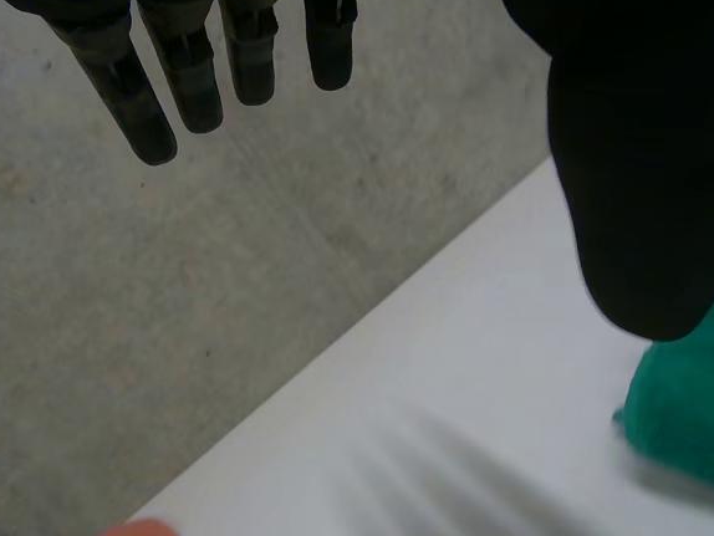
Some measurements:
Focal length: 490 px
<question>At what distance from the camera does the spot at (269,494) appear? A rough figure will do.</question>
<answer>~43 centimetres</answer>
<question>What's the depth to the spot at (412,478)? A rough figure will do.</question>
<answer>~32 centimetres</answer>
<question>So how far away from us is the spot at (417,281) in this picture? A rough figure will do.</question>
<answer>~67 centimetres</answer>
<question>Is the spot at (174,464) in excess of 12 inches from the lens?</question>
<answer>yes</answer>
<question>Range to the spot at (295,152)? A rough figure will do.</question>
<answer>~66 centimetres</answer>
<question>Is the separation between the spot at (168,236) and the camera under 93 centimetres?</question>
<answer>yes</answer>
